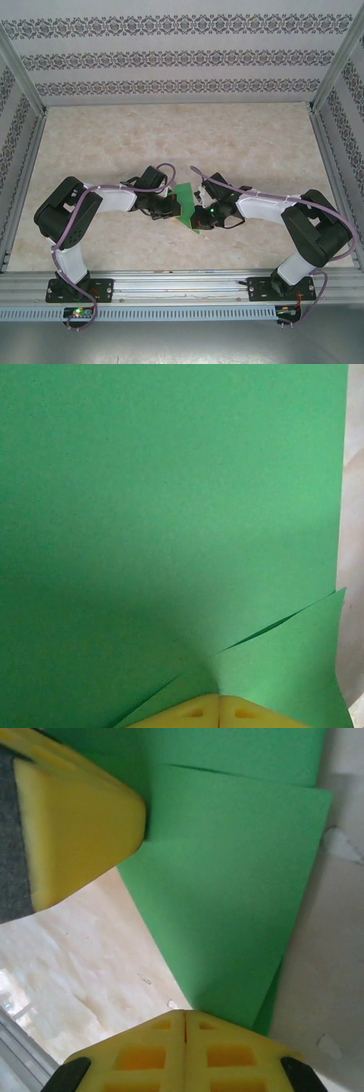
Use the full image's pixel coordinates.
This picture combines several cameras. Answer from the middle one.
In the tool frame, what's the up-or-down component of the offset to the sheet at (131, 527) from the tool axis, in m?
Answer:
Up by 0.053 meters
Compute the lateral displacement of the sheet at (131, 527) from the center of the fingertips. I need it in m.
Answer:
Left by 0.016 meters
